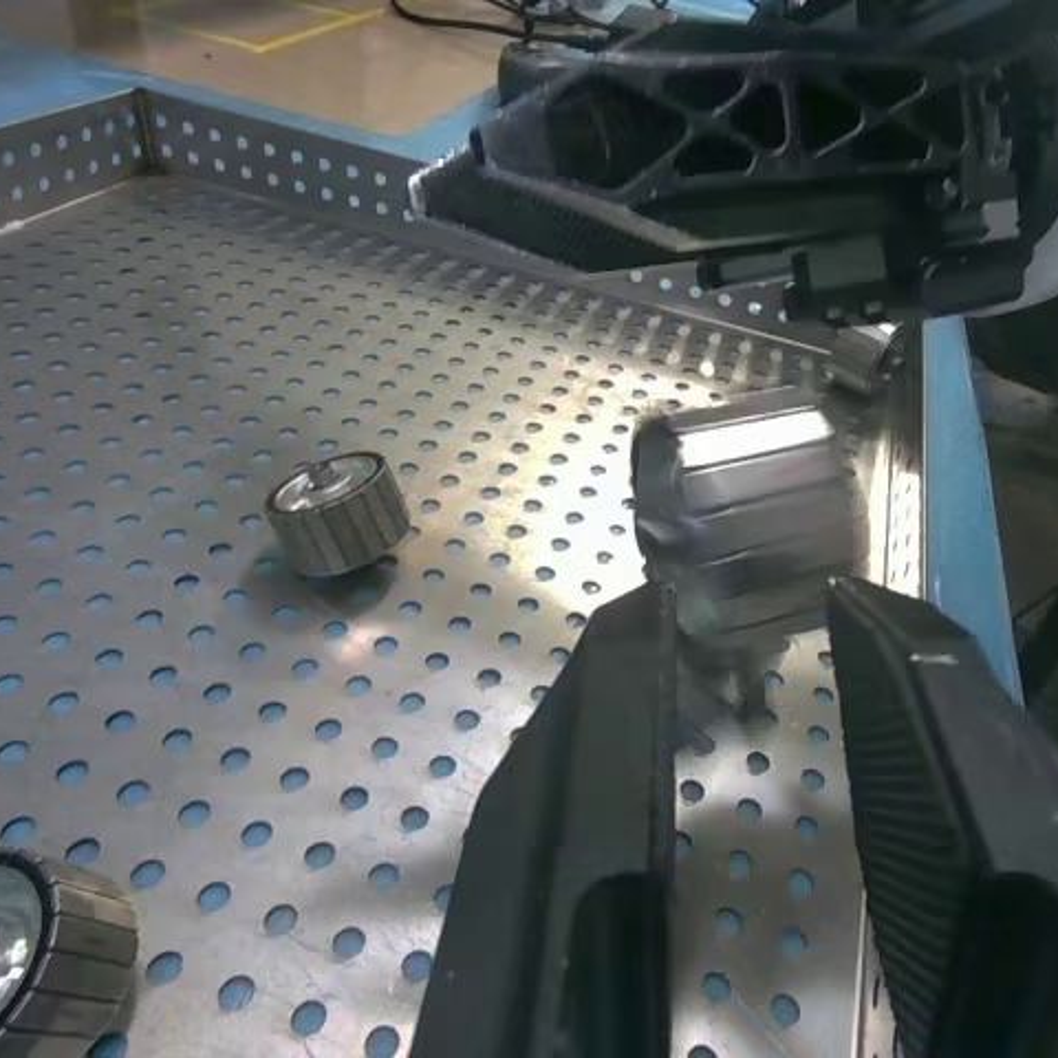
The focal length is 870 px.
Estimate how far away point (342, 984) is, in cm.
16.1
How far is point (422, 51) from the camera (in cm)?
67.0
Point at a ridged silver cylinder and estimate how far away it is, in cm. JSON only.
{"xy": [338, 516], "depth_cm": 22.0}
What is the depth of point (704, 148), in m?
0.114
